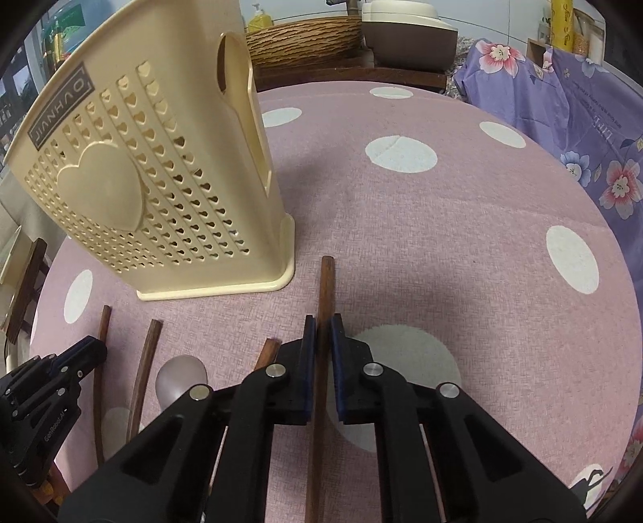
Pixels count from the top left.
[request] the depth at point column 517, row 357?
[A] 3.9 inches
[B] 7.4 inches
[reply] [A] 3.9 inches
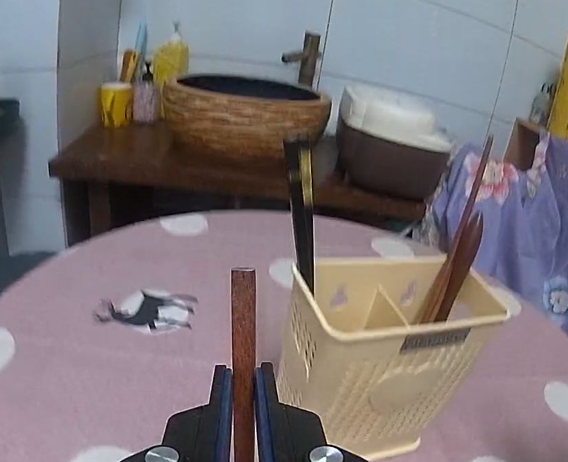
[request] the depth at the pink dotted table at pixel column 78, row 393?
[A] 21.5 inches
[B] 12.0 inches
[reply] [B] 12.0 inches
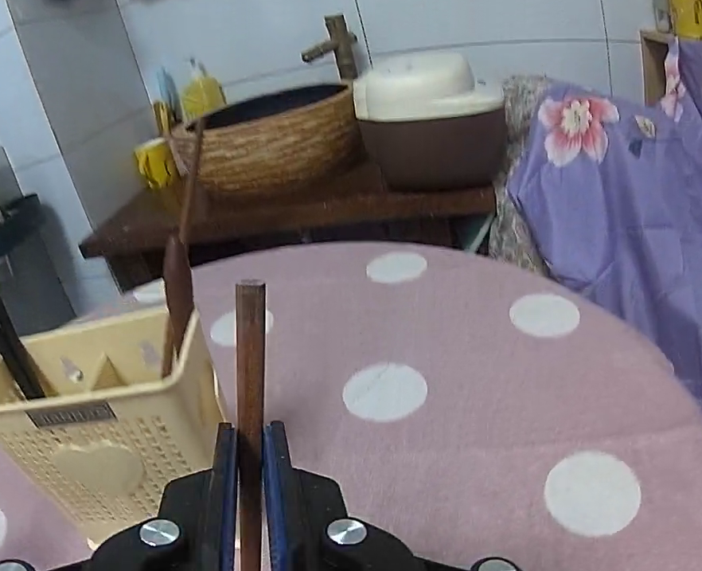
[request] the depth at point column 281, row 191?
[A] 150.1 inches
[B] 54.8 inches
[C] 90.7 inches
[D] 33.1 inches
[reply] [D] 33.1 inches
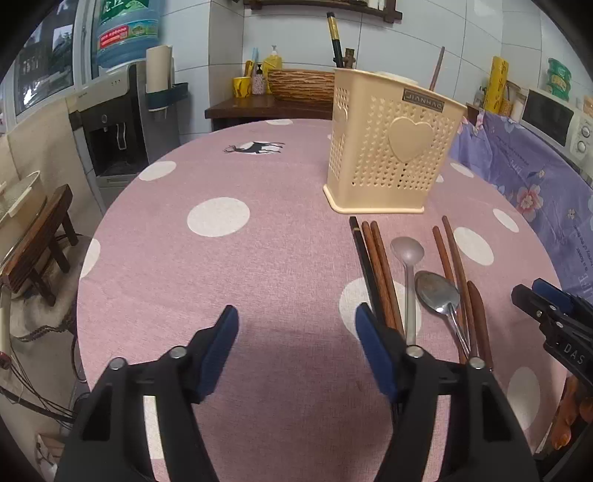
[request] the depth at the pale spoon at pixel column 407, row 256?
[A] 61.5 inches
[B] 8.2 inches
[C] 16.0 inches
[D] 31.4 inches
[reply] [B] 8.2 inches
